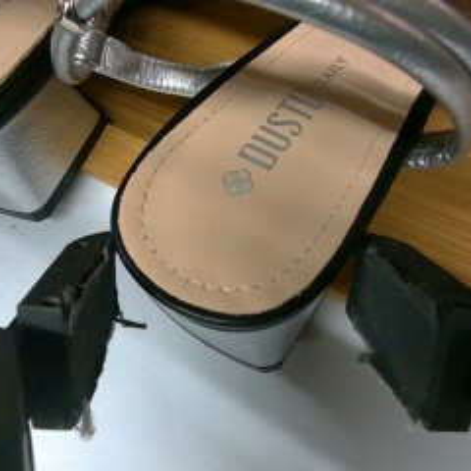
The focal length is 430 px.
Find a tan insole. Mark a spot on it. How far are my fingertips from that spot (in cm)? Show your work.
Where the fingertips would meet: pixel (229, 260), depth ≈ 11.2 cm
Tan insole: pixel (246, 191), depth ≈ 9.4 cm
Ahead = object depth - fingertip depth = 9.4 - 11.2 = -1.8 cm
Right of the fingertips ≈ 0.2 cm
Down from the fingertips ≈ -1.6 cm
Total distance = √(ahead² + right² + down²) = √((-1.8)² + 0.2² + (-1.6)²) = 2.4 cm
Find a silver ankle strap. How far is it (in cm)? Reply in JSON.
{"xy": [417, 34], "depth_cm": 7.6}
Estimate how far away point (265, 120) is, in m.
0.102
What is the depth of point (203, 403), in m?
0.138
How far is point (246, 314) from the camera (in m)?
0.083
